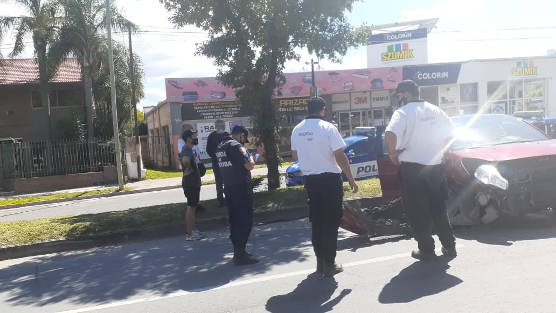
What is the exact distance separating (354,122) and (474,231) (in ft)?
74.4

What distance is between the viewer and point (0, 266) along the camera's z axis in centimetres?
655

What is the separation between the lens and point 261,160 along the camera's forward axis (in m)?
26.3

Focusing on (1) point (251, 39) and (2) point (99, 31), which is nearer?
(1) point (251, 39)

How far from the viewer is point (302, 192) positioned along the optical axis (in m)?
9.77

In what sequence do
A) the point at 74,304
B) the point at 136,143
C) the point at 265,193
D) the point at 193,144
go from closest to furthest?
1. the point at 74,304
2. the point at 193,144
3. the point at 265,193
4. the point at 136,143

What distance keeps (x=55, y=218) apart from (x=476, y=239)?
7807 millimetres

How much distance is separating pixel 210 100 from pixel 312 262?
20509 mm

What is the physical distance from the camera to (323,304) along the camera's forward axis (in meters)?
4.12

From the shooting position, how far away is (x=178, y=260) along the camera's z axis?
6.14 m

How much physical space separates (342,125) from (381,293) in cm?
2458

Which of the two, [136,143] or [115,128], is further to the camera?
[136,143]

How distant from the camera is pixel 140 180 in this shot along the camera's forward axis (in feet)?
69.8

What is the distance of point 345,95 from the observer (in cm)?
2794

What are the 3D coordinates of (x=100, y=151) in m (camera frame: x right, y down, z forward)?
(-8.19, -0.22, 21.00)

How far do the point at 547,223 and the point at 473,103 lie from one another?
26.3 meters

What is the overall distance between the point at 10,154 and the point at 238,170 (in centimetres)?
1842

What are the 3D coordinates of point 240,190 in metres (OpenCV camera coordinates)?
(-0.47, 0.42, 5.65)

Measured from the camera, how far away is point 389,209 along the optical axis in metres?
6.64

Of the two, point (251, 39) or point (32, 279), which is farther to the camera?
point (251, 39)

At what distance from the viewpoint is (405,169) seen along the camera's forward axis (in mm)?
5035

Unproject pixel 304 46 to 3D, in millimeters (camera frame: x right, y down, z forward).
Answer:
(630, -2665, 10977)

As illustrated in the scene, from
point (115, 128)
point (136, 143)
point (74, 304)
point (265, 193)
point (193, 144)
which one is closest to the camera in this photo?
point (74, 304)
